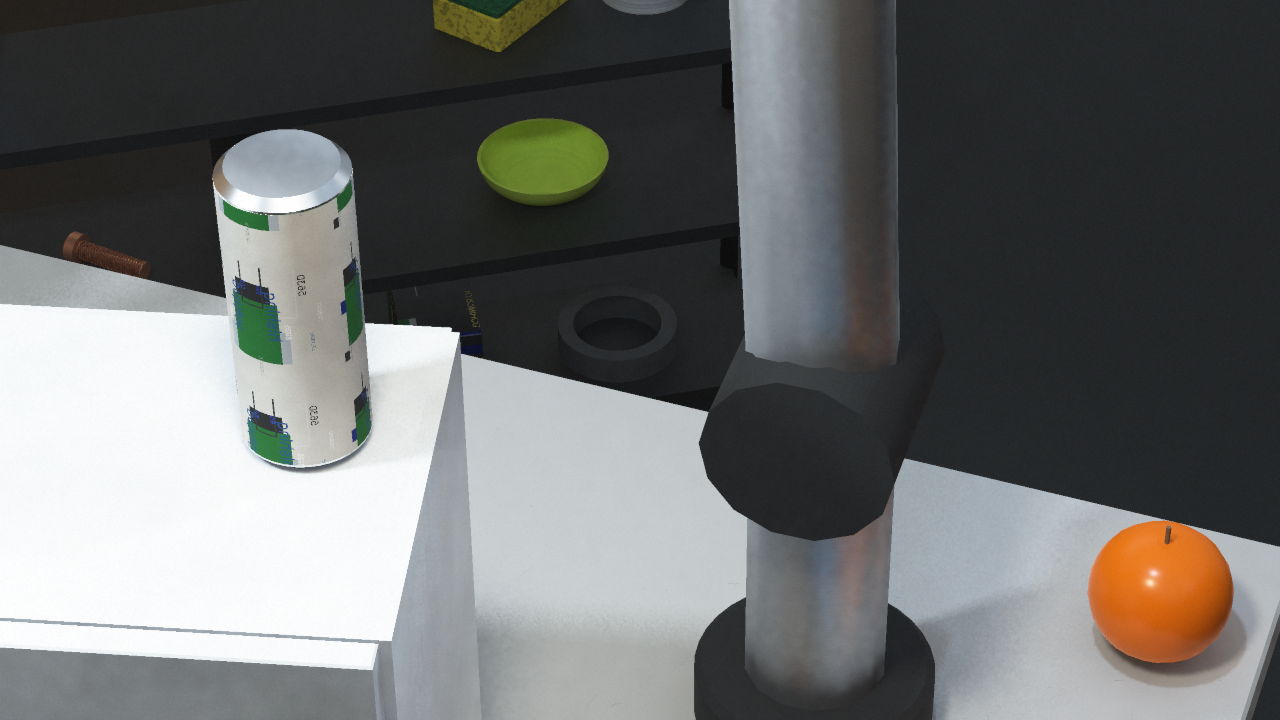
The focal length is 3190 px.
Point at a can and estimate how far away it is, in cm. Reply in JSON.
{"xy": [294, 296], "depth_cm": 121.7}
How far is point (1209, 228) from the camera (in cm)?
289.0
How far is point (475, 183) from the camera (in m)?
2.639
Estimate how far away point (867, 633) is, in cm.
148.5
